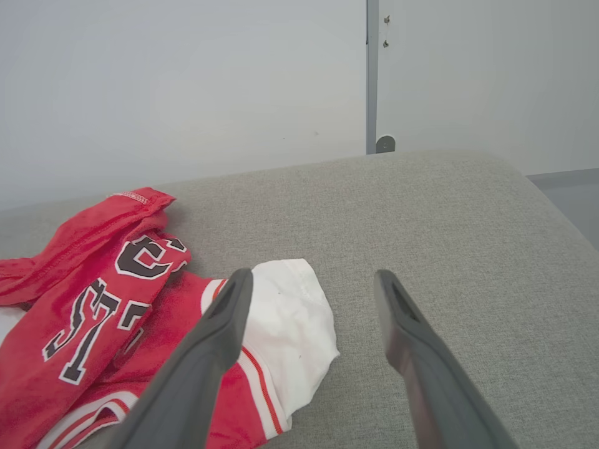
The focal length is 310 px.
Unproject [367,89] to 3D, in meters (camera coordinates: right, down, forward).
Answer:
(0.124, -0.246, 0.561)

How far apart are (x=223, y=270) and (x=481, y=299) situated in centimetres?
23.5

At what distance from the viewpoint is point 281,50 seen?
50.9cm

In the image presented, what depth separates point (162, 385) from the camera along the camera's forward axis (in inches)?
2.71

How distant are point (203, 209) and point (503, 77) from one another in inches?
24.15

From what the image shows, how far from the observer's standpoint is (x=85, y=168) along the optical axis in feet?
2.07

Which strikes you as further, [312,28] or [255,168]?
[255,168]

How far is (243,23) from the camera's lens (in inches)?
18.91

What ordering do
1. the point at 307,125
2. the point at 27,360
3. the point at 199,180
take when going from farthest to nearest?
the point at 307,125 > the point at 199,180 > the point at 27,360

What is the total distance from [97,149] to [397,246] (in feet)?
1.96

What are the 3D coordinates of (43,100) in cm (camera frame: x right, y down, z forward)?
(-44.6, -21.7, 53.6)

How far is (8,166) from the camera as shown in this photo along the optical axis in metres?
0.62

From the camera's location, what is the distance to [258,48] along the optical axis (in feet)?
1.66

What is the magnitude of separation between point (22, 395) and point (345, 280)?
24.7cm

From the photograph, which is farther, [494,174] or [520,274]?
[494,174]

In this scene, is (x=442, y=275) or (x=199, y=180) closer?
(x=442, y=275)

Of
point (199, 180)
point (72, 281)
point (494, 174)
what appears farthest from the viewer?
point (199, 180)

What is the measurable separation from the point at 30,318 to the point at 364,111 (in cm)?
56.2

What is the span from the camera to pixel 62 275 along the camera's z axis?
0.870 feet

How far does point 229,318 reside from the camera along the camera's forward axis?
0.09 metres

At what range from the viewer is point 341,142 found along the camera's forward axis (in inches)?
24.77

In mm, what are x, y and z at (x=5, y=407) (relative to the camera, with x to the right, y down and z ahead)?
(-193, 120, 198)

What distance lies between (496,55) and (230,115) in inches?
20.00
